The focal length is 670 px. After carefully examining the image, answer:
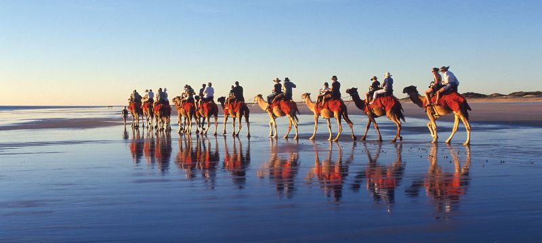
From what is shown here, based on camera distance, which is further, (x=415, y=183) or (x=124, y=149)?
(x=124, y=149)

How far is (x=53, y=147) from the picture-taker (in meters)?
19.8

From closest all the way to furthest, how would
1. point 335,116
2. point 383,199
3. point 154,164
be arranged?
point 383,199, point 154,164, point 335,116

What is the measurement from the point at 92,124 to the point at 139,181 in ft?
99.4

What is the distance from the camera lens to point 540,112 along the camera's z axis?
55.0 metres

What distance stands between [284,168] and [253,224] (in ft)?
18.5

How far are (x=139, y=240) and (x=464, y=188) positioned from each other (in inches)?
199

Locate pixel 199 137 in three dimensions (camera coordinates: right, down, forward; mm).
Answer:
(-2805, 611, 26172)

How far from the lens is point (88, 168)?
13.0 m

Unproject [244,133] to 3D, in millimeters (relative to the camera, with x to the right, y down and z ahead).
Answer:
(-1140, 491, 28406)

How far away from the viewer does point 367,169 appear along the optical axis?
1223cm

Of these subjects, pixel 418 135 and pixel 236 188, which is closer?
pixel 236 188

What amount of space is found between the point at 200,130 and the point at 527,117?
880 inches

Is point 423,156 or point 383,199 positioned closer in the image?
point 383,199

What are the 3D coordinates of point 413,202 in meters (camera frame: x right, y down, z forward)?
(1.77, 1.00, 8.27)

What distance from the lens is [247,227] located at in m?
6.89

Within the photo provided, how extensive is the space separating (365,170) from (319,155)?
12.4ft

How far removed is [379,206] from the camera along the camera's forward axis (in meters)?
7.95

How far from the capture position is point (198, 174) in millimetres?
11797

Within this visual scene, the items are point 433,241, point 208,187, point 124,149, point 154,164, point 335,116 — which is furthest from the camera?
point 335,116

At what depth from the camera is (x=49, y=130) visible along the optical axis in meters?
33.0

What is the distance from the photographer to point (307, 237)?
6.36 meters

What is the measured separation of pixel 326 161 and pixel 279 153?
2697 mm
